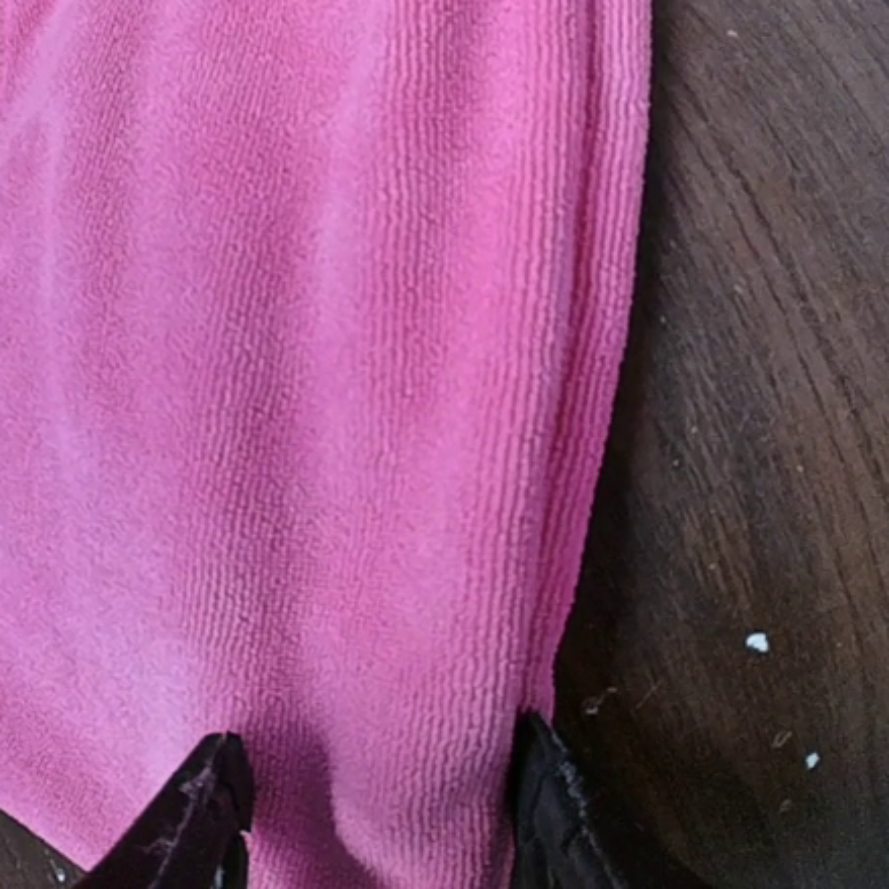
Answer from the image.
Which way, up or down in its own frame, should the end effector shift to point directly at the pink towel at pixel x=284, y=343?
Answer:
up
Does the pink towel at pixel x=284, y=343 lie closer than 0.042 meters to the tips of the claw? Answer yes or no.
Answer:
no
